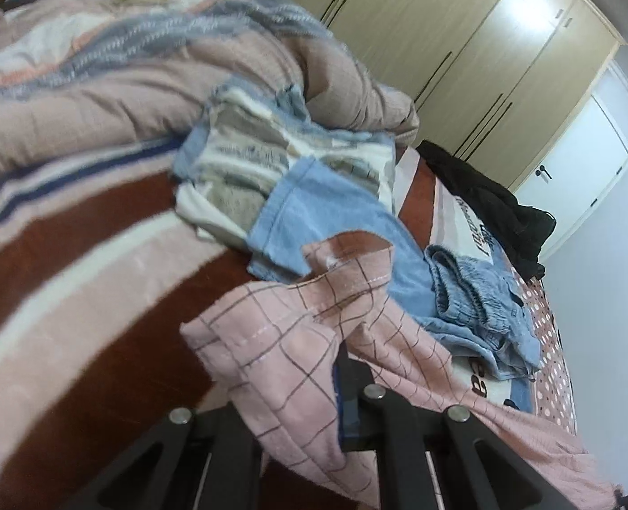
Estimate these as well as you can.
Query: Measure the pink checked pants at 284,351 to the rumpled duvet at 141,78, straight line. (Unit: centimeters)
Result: 45 cm.
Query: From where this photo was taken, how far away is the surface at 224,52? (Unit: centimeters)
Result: 37 cm.
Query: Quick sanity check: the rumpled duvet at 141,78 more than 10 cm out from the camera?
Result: Yep.
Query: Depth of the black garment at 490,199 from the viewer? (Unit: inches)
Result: 30 in.
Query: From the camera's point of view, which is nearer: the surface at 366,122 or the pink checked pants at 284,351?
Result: The pink checked pants at 284,351.
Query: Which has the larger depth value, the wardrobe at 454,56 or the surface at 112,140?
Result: The wardrobe at 454,56.
